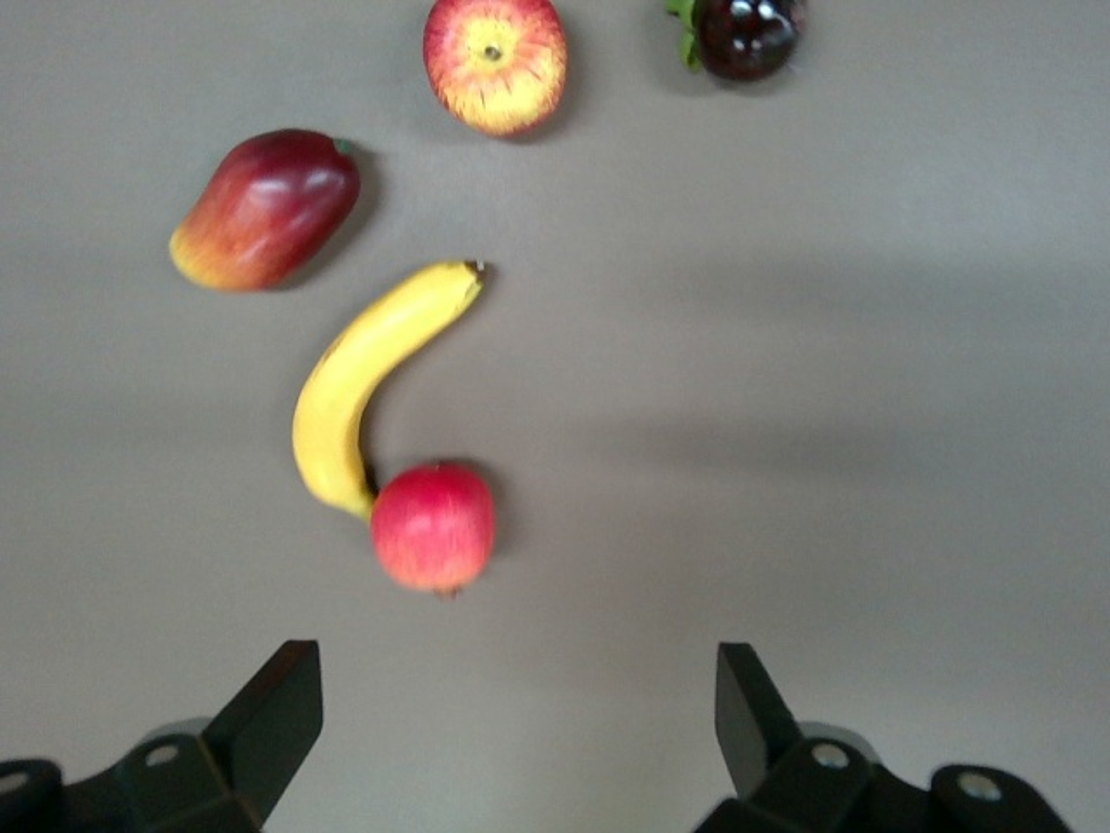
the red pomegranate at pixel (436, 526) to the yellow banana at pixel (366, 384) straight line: 96mm.
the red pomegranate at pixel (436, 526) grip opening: 76mm.
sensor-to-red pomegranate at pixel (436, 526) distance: 398mm.
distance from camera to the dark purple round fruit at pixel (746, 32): 327mm.
